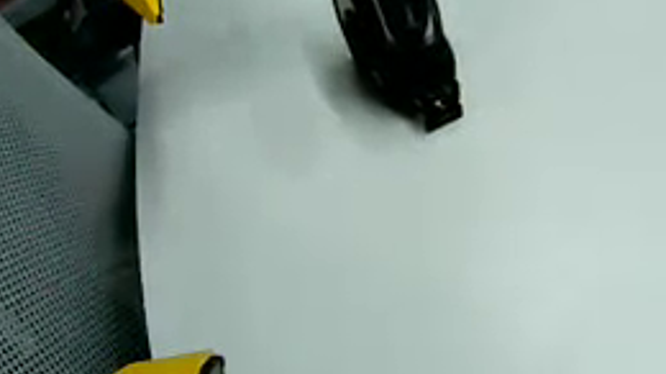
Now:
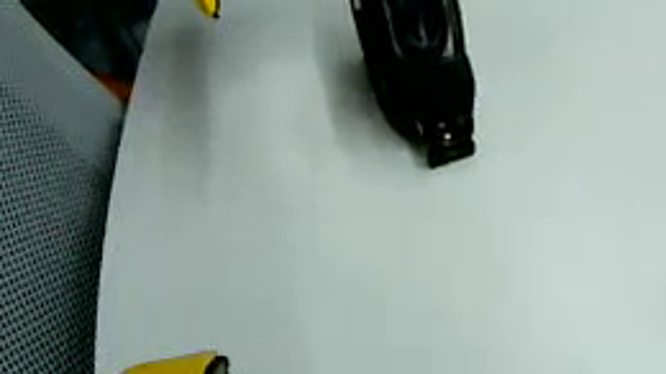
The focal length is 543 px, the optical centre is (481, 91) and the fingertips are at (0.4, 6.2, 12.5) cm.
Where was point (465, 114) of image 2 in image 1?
[451, 83]
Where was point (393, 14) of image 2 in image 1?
[381, 3]
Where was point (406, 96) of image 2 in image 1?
[399, 73]
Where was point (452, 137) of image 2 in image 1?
[442, 103]
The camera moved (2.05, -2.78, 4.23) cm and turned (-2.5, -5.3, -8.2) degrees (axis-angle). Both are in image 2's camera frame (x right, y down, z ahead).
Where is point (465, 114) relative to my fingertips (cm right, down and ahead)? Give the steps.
In image 1: (451, 83)
Lens distortion: small
With the camera's turn undone = (451, 83) rotated by (2.5, 5.3, 8.2) degrees = (504, 59)
Parallax in y = 59 - 114 = -55 px
Pixels from centre = 59 - 91 = -32 px
Depth = (focal length · move down - pixels from centre · move ahead) / parallax = (543 · (-2.78) - (-32) · 4.23) / (-55) = (-1509.54 - (-135.36)) / (-55) = -1374.18 / (-55) = 25.0 cm
Right of the camera = (x - centre x) · depth / focal length = (465 - 481) · 25.0 / 543 = -0.7 cm
Down from the camera = (y - centre y) · depth / focal length = (114 - 91) · 25.0 / 543 = 1.1 cm
From the fingertips = (right, down, depth) - fingertips = (-0.7, 1.1, 25.0) - (0.4, 6.2, 12.5) = (-1.1, -5.1, 12.5) cm
Would closing now pinch that exact spot? no
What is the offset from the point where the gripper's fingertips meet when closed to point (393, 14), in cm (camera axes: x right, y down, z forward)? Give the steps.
In image 1: (381, 3)
Lens distortion: small
With the camera's turn undone = (381, 3) rotated by (2.5, 5.3, 8.2) degrees = (447, -30)
Parallax in x = 447 - 393 = 54 px
Pixels from centre = 447 - 481 = -34 px
Depth = (focal length · move right - pixels from centre · move ahead) / parallax = (543 · 2.05 - (-34) · 4.23) / 54 = (1113.15 - (-143.82)) / 54 = 1256.97 / 54 = 23.3 cm
Right of the camera = (x - centre x) · depth / focal length = (393 - 481) · 23.3 / 543 = -3.8 cm
Down from the camera = (y - centre y) · depth / focal length = (14 - 91) · 23.3 / 543 = -3.3 cm
From the fingertips = (right, down, depth) - fingertips = (-3.8, -3.3, 23.3) - (0.4, 6.2, 12.5) = (-4.2, -9.5, 10.8) cm
Would closing now pinch that exact spot? no
